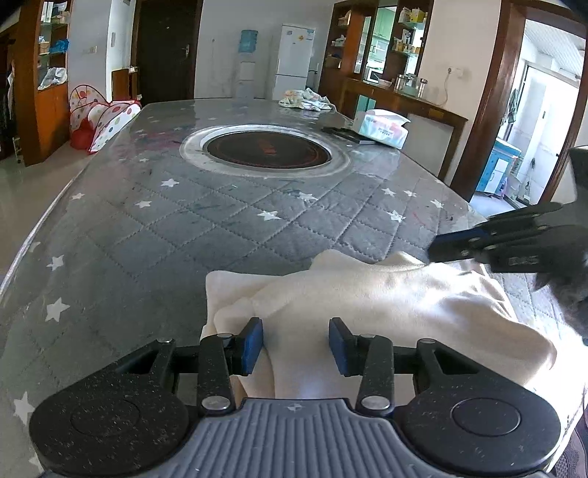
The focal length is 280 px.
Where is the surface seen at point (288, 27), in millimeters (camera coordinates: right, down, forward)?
(-107, -3242, 2818)

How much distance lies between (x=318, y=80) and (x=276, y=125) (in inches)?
159.67

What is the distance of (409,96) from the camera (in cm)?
154.8

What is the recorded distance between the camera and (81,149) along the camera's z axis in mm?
2094

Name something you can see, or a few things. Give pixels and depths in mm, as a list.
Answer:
- grey star-quilted table (227, 227): 268 mm
- tissue pack (382, 126): 578 mm
- crumpled cloth (307, 98): 870 mm
- round inset cooktop (268, 149): 471 mm
- cream garment (385, 305): 180 mm

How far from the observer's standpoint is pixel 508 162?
2.275 m

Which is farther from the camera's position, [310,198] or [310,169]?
[310,169]

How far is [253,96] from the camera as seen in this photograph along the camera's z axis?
12.057 feet

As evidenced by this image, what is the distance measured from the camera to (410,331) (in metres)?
0.168

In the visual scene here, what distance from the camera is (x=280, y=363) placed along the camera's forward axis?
0.143 metres

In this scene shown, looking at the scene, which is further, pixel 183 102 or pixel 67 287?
pixel 183 102

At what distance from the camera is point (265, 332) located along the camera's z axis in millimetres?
154

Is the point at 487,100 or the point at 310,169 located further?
the point at 487,100

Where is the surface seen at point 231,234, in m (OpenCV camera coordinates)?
(-0.063, -0.023, 0.260)

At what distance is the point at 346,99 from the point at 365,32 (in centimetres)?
223.0

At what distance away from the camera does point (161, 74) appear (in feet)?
10.350

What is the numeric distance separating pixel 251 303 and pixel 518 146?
425.3cm

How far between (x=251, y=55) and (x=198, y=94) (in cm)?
103.7
